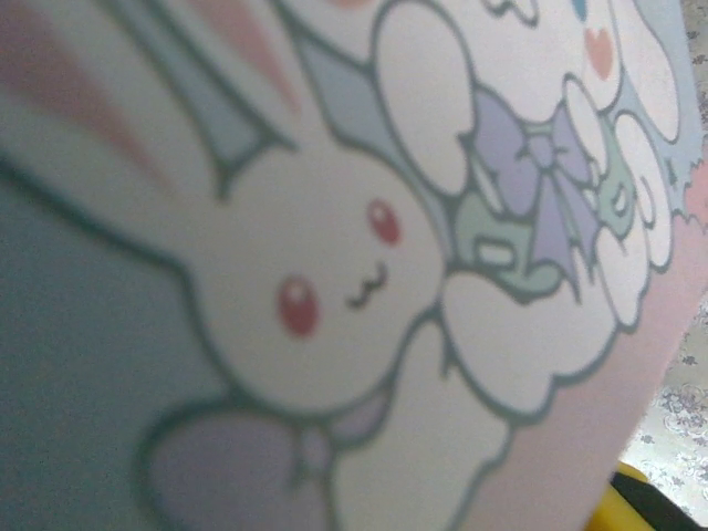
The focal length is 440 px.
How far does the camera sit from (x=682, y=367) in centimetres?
47.7

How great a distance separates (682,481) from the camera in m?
0.472

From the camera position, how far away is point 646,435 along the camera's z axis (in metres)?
0.495

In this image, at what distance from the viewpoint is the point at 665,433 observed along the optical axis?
48.3cm

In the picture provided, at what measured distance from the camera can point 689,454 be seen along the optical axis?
0.468 metres
